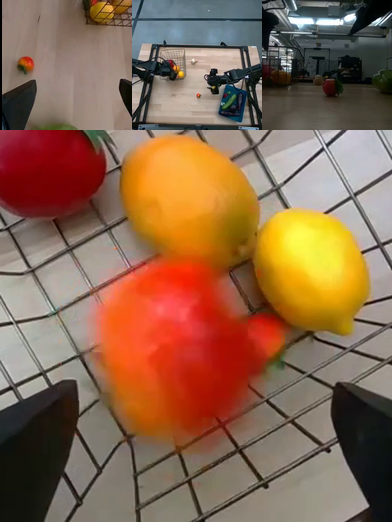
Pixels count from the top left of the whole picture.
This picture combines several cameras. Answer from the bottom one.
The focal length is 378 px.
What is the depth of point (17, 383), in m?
0.215
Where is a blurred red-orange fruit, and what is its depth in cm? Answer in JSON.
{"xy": [178, 346], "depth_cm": 15.5}
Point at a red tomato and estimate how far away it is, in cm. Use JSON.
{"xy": [34, 162], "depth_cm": 16.4}
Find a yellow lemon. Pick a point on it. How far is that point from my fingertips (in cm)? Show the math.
Where the fingertips would meet: at (193, 399), depth ≈ 11.0 cm
Yellow lemon: at (312, 271), depth ≈ 17.6 cm
Forward = object depth - fingertip depth = 17.6 - 11.0 = 6.6 cm
Right of the fingertips ≈ 6.2 cm
Down from the fingertips ≈ -4.8 cm
Distance = sqrt(forward^2 + right^2 + down^2) = sqrt(6.6^2 + 6.2^2 + (-4.8)^2) = 10.2 cm
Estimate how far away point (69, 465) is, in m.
0.227
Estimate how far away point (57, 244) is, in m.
0.222
